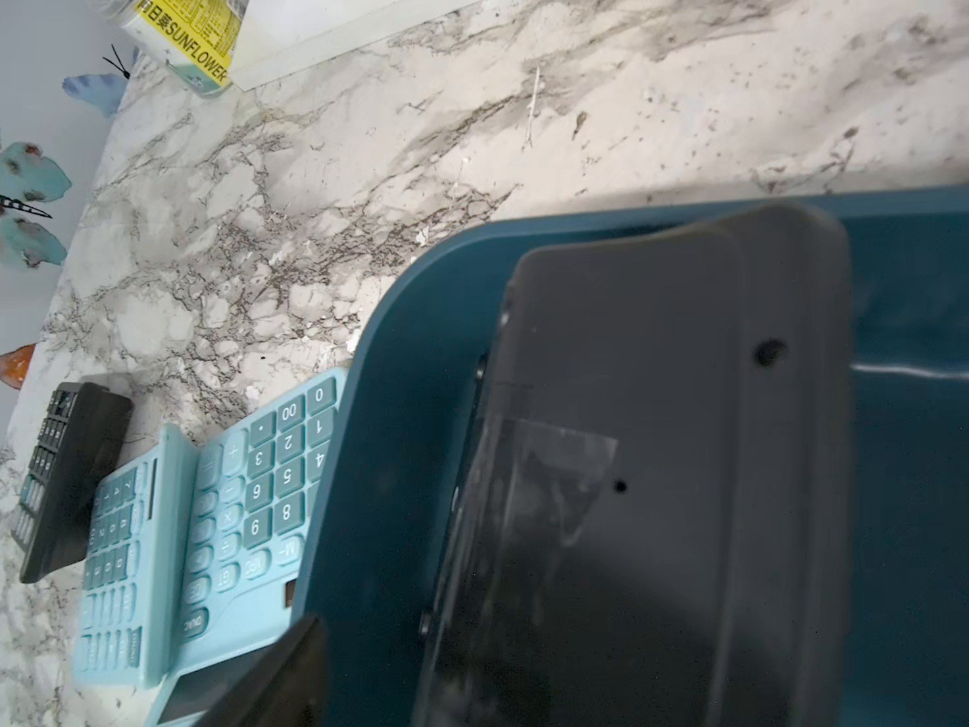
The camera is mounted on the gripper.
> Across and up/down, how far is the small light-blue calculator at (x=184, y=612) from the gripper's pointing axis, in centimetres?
left 16 centimetres and down 11 centimetres
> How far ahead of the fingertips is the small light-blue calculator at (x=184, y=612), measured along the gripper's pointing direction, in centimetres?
9 centimetres
